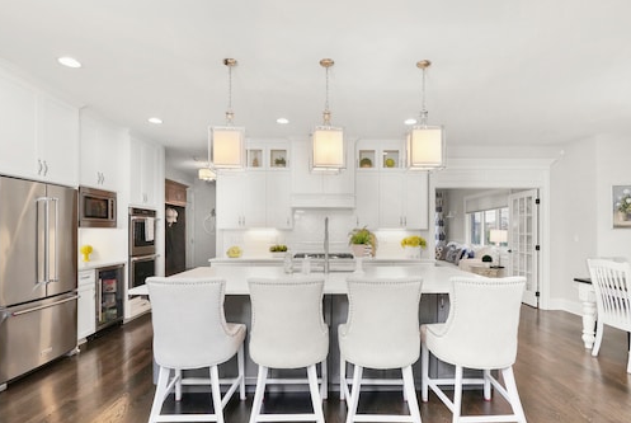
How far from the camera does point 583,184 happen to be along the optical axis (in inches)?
212

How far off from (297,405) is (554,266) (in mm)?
5030

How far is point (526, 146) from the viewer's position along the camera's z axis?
19.6 ft

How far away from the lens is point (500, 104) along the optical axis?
4000mm

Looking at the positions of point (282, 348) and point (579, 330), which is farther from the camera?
point (579, 330)

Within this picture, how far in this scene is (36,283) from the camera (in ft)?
11.1

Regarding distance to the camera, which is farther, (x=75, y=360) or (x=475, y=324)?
(x=75, y=360)

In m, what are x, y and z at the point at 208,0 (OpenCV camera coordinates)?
(-0.60, -1.19, 2.31)

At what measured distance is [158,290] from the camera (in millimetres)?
2222

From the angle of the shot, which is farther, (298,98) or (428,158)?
(298,98)

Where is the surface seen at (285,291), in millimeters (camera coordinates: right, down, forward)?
(-166, 452, 2188)

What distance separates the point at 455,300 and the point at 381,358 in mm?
542

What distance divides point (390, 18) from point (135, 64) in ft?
6.62

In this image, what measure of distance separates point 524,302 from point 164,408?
230 inches

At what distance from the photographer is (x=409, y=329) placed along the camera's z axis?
7.27 feet

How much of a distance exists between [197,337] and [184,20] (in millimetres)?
1926

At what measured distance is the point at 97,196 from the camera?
4598 mm

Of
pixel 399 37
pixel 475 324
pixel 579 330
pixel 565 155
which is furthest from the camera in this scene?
pixel 565 155

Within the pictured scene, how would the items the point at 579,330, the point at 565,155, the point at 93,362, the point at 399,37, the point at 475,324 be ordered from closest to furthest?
the point at 475,324 < the point at 399,37 < the point at 93,362 < the point at 579,330 < the point at 565,155

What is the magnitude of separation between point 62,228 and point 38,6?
6.52 ft

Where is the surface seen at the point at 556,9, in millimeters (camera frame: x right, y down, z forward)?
(1415, -1178, 2265)

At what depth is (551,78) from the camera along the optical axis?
129 inches

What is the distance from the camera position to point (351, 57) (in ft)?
9.76
